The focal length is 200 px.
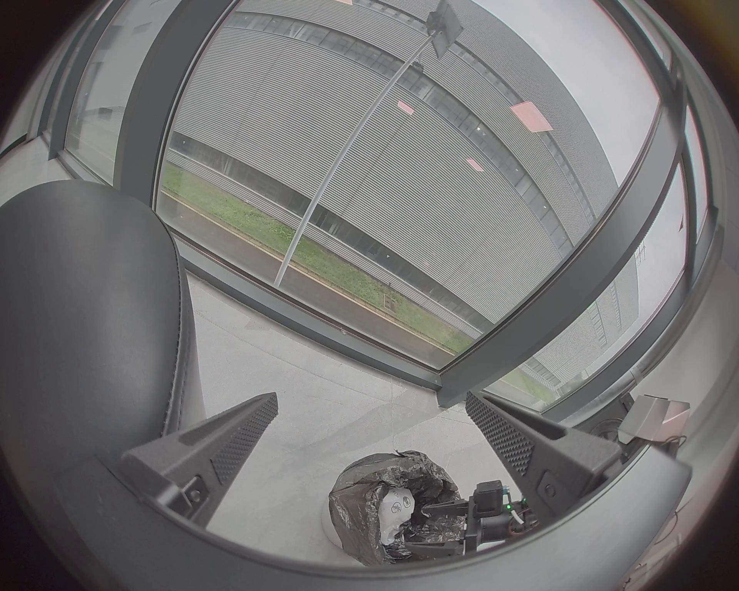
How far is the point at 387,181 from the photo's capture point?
479mm

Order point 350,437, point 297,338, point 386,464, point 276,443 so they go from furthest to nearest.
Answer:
1. point 297,338
2. point 350,437
3. point 276,443
4. point 386,464

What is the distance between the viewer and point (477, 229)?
0.538m

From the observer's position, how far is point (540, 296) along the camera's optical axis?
2.020ft

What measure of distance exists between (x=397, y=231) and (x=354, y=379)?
1.670ft

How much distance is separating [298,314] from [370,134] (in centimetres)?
58.8

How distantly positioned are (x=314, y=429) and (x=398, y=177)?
0.703 metres

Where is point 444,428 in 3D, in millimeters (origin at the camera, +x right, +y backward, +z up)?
(316, -718, -553)

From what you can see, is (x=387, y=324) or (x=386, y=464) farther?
(x=387, y=324)

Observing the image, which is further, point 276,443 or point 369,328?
point 369,328

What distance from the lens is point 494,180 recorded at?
0.452 metres

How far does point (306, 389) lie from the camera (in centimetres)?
54.1

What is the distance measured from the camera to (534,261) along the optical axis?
57.6 cm

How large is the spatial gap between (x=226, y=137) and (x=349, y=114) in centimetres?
35.9

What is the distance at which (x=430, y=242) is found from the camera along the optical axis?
1.870 ft

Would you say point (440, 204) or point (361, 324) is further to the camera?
point (361, 324)

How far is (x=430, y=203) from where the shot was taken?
50.6 centimetres

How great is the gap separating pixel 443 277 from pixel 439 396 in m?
0.555

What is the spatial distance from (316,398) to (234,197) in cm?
65.2

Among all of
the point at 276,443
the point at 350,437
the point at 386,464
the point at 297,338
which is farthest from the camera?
the point at 297,338

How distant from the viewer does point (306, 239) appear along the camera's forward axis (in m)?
0.577

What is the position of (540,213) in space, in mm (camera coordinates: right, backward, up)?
(545, -485, 265)

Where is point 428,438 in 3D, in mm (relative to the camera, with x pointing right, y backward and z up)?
(225, -640, -534)
